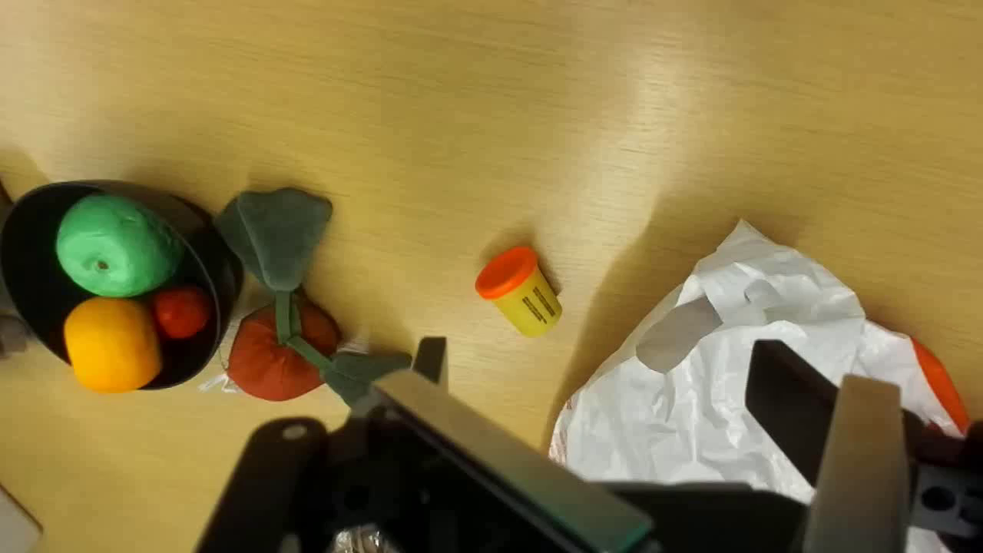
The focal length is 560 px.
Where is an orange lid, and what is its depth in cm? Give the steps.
Pixel: (506, 272)
Edges: (480, 295), (531, 250)
Size in the image = √((531 - 480)² + (295 - 250)²) = 68 px
Physical size ≈ 5.0 cm
Depth = focal length × physical size / size in the image = 560 × 5.0 / 68 = 41.2 cm
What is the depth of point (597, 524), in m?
0.074
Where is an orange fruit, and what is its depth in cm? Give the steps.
Pixel: (112, 346)
Edges: (105, 298), (119, 392)
Size in the image = √((119 - 105)² + (392 - 298)²) = 95 px
Physical size ≈ 7.2 cm
Depth = focal length × physical size / size in the image = 560 × 7.2 / 95 = 42.4 cm
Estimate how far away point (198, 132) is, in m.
0.424
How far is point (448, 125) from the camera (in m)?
0.399
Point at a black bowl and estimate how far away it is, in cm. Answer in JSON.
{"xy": [220, 295], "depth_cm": 42.6}
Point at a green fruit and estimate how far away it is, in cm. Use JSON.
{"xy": [115, 243], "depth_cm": 39.7}
